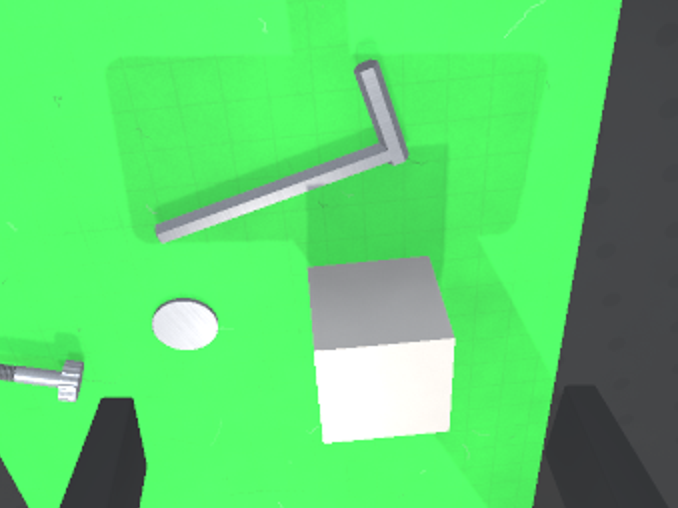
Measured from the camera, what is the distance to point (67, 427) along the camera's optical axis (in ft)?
0.881

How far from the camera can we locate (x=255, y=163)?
0.210 m

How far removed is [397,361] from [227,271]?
0.065m

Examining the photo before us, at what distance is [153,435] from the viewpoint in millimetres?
275

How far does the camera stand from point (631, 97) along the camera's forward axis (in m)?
0.209

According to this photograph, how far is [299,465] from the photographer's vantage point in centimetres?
29.3

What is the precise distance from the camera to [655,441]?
0.304 metres

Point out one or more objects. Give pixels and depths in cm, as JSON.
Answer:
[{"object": "hex key", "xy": [311, 177], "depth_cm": 20.8}, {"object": "coin", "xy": [185, 323], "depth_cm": 24.1}, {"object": "bolt", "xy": [23, 375], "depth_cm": 23.9}, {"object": "cube", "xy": [381, 349], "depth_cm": 20.3}]

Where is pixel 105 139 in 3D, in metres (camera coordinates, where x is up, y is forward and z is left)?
(0.033, 0.201, 0.067)

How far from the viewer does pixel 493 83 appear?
0.202 metres

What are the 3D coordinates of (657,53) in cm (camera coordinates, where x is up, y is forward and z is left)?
(5.6, 20.2, -8.9)

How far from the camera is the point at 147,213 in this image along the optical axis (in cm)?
21.7
